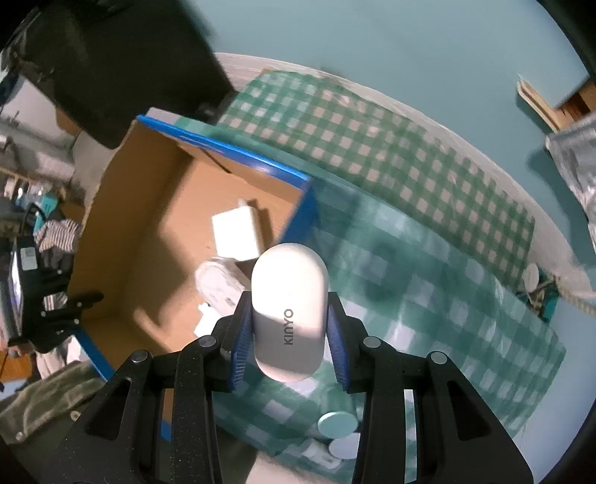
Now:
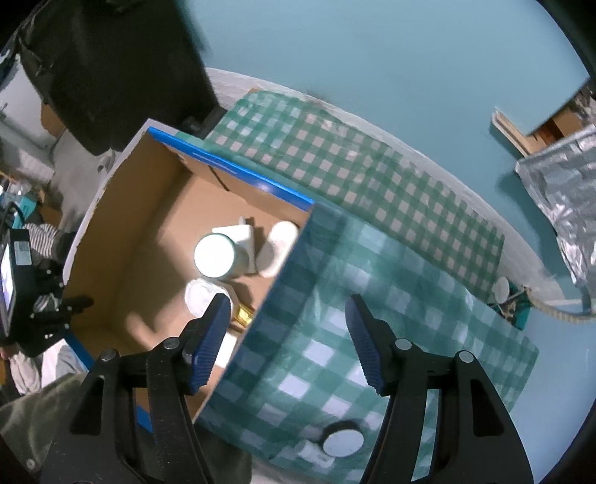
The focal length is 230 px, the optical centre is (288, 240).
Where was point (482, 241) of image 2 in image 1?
[512, 223]
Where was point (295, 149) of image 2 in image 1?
[312, 127]
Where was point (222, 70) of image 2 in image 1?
[232, 54]
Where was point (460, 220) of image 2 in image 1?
[490, 201]
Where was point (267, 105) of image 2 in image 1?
[280, 84]
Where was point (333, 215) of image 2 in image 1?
[345, 195]
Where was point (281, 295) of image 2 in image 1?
hidden
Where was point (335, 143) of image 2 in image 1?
[354, 120]
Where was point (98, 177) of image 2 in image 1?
hidden
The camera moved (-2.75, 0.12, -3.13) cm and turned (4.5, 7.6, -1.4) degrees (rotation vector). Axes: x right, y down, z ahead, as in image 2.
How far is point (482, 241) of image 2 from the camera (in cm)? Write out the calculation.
Match in image 1: (512, 223)
Lens distortion: too large to triangulate
Depth ~ 60.8 cm
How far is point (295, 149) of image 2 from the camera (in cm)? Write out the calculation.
Match in image 1: (312, 127)
Lens distortion: too large to triangulate
Depth ~ 70.8 cm
